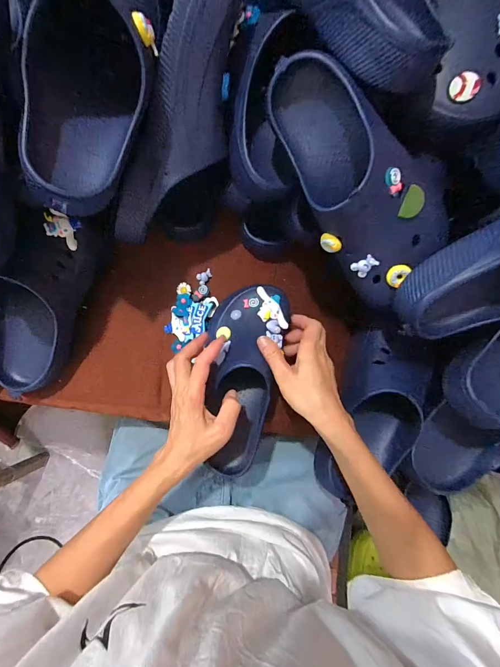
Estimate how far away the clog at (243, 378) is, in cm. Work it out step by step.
Opposite edges: (262, 285), (217, 471)
Physical span ~ 25.3 cm
Apparent span = sqrt((262 - 217)**2 + (471 - 285)**2) = 191 px
Focal length ~ 320 px
Distance from the camera = focal length * physical span / apparent span = 320 * 25.3 / 191 = 42.4 cm
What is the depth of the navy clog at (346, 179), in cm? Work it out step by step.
Opposite edges: (276, 65), (423, 261)
Physical span ~ 26.1 cm
Apparent span = sqrt((423 - 276)**2 + (261 - 65)**2) = 245 px
Distance from the camera = focal length * physical span / apparent span = 320 * 26.1 / 245 = 34.1 cm
